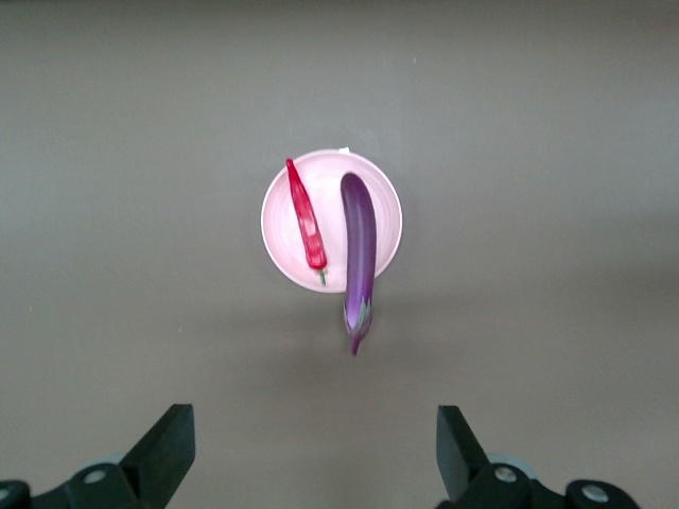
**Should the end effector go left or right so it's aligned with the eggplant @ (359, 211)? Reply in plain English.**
Pretty sure it's right.

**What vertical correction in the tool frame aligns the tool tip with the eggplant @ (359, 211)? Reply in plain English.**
Jog 91 mm up.

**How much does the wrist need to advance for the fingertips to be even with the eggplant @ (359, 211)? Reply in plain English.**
Still 387 mm.

